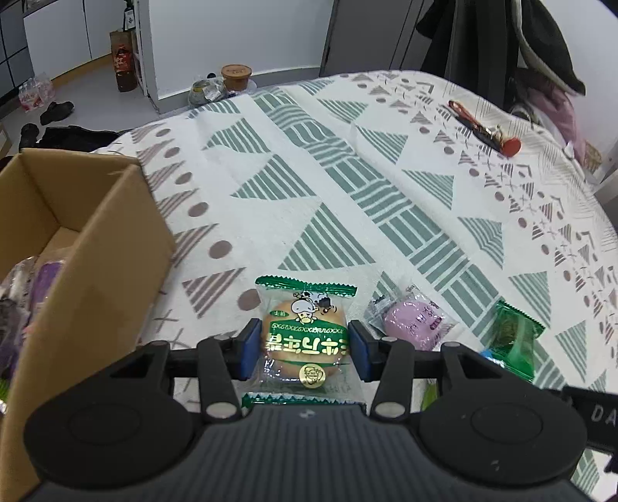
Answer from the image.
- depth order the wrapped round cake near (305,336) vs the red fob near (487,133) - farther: red fob
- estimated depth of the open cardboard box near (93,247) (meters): 0.11
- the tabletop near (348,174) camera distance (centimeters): 29
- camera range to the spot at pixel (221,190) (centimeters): 25
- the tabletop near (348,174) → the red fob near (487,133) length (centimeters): 32
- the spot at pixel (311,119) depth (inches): 13
